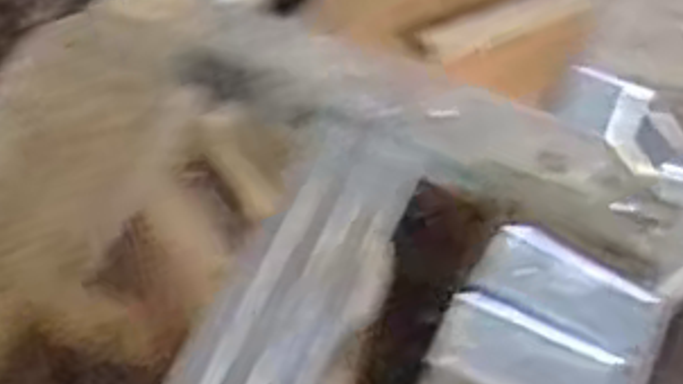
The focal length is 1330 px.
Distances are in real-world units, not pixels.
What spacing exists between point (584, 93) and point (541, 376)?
179 millimetres

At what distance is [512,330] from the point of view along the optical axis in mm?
660

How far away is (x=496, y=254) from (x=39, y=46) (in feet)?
0.968

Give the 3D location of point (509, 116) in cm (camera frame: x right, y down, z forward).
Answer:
(9.4, -4.3, 74.6)

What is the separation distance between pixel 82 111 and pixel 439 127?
20.7 cm

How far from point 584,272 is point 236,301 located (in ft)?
0.574

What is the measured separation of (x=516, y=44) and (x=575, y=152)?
2.386ft

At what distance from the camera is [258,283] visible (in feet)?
2.237

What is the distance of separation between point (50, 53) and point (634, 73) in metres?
0.343

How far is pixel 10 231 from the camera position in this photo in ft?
2.344

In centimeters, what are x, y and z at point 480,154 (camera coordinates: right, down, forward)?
(7.8, -2.1, 74.7)

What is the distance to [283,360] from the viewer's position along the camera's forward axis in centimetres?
67.1

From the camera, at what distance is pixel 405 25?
1.531 meters

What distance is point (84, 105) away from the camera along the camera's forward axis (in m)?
0.766

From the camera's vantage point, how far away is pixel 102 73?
0.767m

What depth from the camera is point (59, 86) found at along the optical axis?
0.763m

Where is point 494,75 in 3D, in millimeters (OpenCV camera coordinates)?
(168, -128, 1461)
